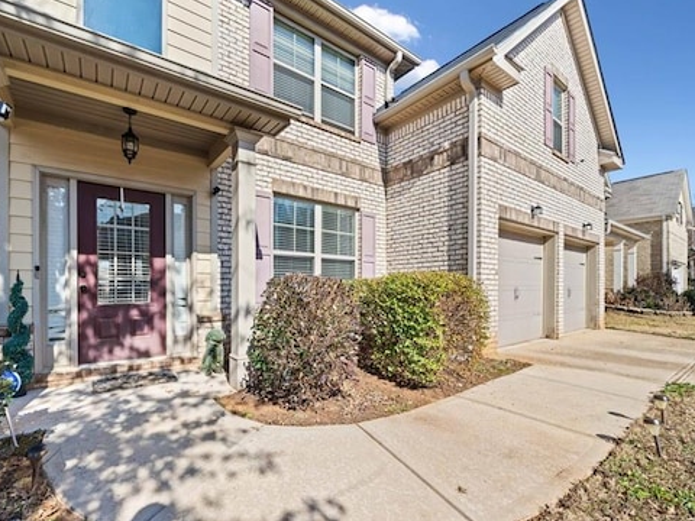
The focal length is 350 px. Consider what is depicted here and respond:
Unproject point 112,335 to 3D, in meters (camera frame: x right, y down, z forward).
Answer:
(-3.14, 1.00, 4.39)

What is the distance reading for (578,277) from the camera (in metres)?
10.1

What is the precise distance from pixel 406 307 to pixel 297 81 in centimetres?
454

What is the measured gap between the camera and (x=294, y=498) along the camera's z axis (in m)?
2.15

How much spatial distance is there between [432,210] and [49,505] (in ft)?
21.1

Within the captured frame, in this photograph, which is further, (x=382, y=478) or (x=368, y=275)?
(x=368, y=275)

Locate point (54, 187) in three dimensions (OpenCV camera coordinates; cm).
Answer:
(-368, -91, 417)

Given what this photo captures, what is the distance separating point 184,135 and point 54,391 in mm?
3568

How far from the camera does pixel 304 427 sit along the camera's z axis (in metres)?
3.24

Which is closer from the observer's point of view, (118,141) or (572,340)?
(118,141)

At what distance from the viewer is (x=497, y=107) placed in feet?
22.2

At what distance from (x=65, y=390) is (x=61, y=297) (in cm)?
113

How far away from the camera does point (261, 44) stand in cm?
591

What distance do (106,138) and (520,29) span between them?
7.09 metres

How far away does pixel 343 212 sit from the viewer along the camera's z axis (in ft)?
22.8

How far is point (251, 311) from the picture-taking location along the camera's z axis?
412 centimetres

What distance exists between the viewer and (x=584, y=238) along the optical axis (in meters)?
9.69

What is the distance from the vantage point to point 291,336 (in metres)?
3.70

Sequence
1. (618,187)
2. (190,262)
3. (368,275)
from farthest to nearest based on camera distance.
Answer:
(618,187)
(368,275)
(190,262)

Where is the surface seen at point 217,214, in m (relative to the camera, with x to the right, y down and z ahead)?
(-1.97, -0.67, 5.21)

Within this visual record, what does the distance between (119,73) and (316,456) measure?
3.83 metres

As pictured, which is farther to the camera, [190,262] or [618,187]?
[618,187]

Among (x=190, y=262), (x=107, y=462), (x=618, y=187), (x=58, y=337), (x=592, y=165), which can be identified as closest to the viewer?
(x=107, y=462)
